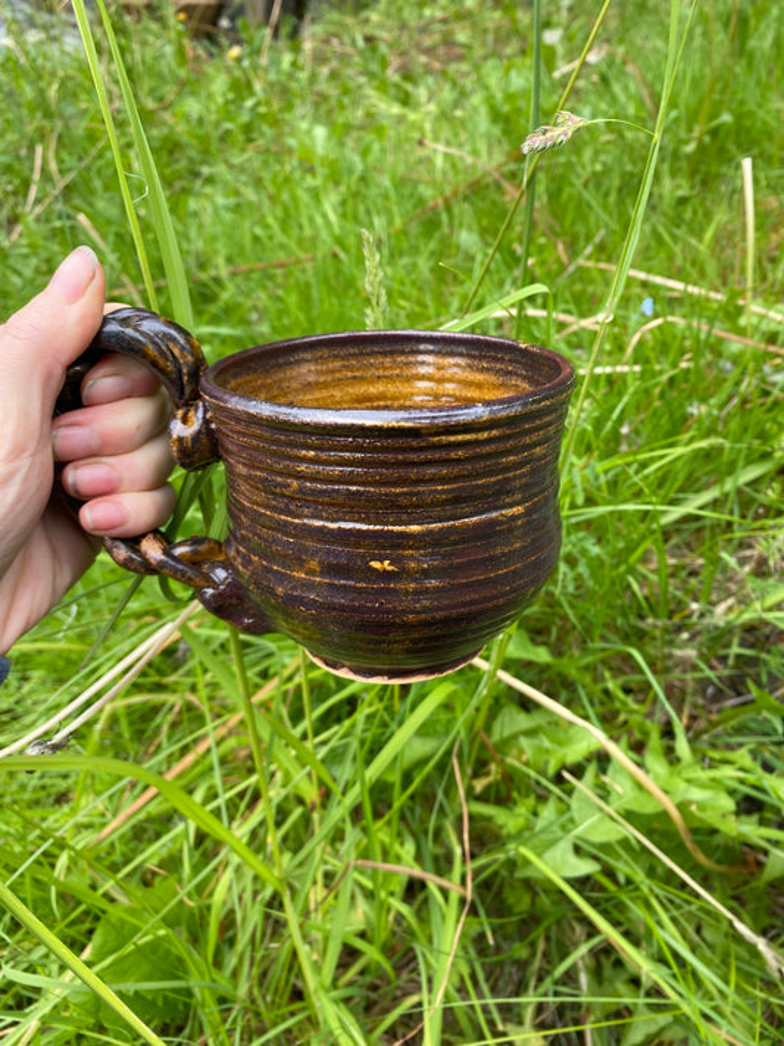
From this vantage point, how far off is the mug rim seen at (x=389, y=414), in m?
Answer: 0.318 m
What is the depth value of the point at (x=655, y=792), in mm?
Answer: 472 mm
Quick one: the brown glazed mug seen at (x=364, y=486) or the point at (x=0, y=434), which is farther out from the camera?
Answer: The point at (x=0, y=434)
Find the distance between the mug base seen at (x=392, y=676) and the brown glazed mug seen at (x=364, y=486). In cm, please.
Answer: 8.3 cm
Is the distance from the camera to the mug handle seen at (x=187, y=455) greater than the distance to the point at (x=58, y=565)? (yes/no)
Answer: No
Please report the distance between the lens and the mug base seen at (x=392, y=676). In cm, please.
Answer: 38.3 cm
